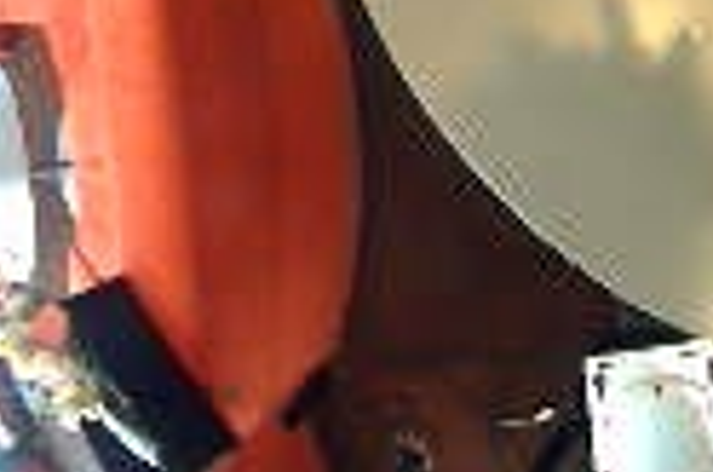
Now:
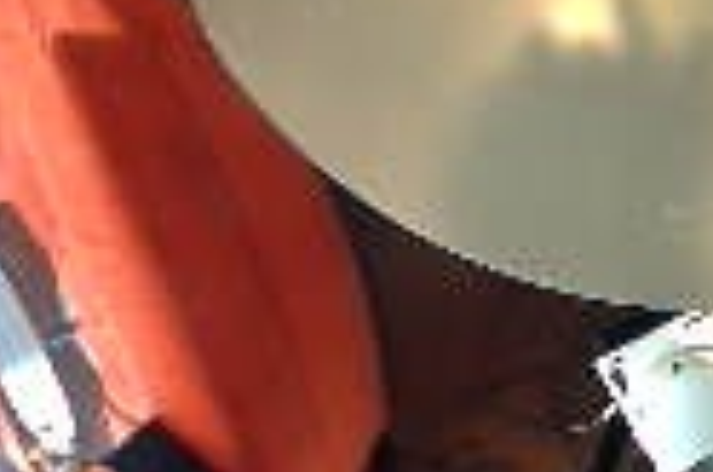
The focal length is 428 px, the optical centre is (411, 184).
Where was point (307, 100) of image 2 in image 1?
[409, 9]
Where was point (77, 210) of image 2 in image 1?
[112, 49]
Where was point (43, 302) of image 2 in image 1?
[43, 132]
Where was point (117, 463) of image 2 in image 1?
[73, 309]
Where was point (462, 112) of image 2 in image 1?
[561, 74]
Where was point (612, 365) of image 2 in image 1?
[597, 368]
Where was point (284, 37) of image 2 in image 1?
out of view
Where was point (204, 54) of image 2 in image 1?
out of view
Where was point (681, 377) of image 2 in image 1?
[658, 401]
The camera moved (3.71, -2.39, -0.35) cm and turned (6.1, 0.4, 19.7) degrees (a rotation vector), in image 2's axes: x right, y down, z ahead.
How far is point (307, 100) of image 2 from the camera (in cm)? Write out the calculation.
In image 1: (409, 9)
Lens distortion: too large to triangulate
Depth ≈ 31.2 cm
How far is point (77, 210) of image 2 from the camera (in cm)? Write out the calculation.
In image 1: (112, 49)
Lens distortion: too large to triangulate
Depth ≈ 61.1 cm
